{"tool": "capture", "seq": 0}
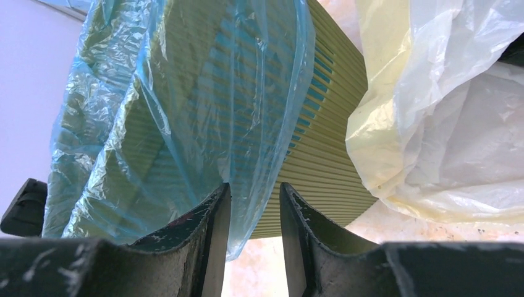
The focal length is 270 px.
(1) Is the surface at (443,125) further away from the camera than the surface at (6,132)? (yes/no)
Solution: No.
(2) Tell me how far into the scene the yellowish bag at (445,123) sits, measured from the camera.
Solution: Approximately 17.3 centimetres.
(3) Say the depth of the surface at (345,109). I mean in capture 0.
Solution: Approximately 17.8 centimetres.
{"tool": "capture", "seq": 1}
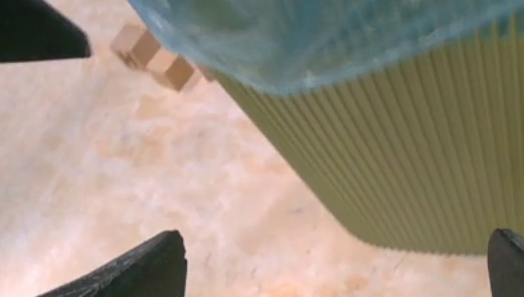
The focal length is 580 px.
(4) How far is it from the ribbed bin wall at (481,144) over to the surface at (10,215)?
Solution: Approximately 42.7 centimetres.
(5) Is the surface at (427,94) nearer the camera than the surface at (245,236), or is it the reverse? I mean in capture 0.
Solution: The surface at (427,94).
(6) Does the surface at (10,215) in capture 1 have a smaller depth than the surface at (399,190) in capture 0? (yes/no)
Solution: No.
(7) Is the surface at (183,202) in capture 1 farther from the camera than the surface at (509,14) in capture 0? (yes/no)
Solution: Yes.
